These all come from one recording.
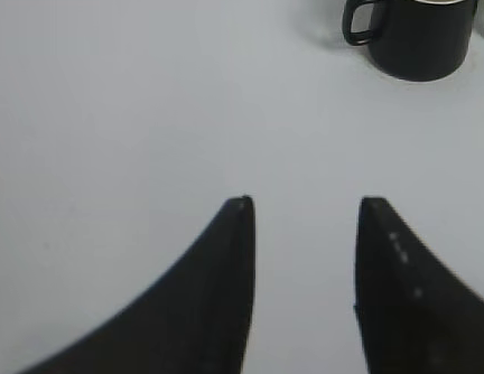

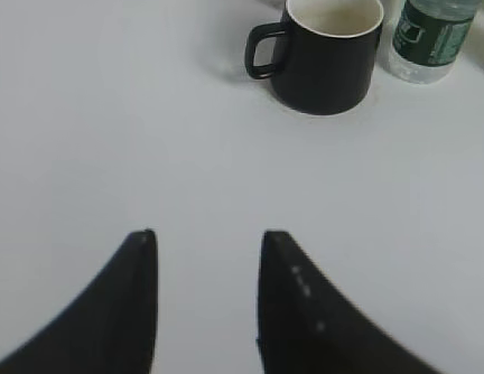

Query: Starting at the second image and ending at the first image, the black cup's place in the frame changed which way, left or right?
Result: Right
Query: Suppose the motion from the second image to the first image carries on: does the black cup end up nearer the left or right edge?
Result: Right
